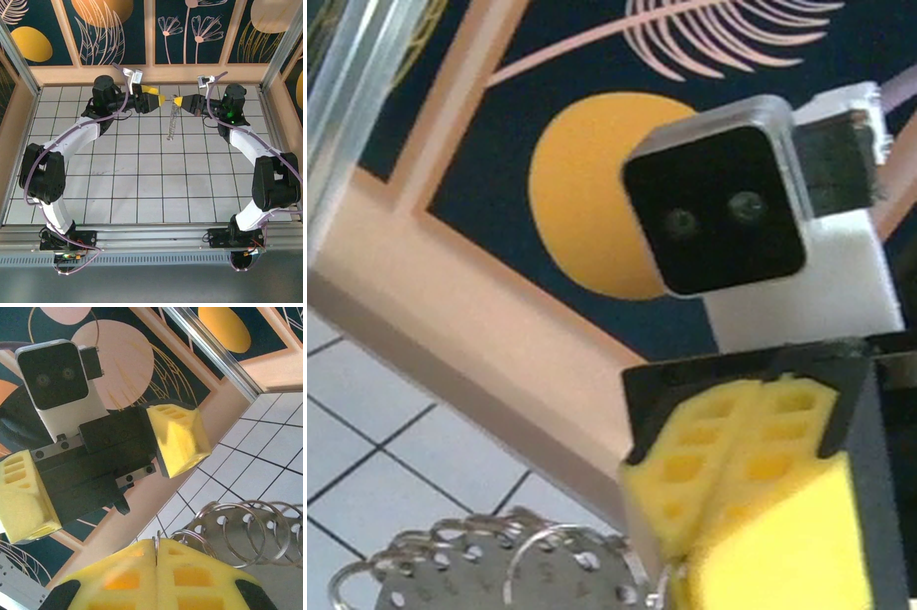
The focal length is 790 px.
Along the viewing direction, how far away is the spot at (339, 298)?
approx. 30.6 inches
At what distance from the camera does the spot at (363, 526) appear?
approx. 20.4 inches
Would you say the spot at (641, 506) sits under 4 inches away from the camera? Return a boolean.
false
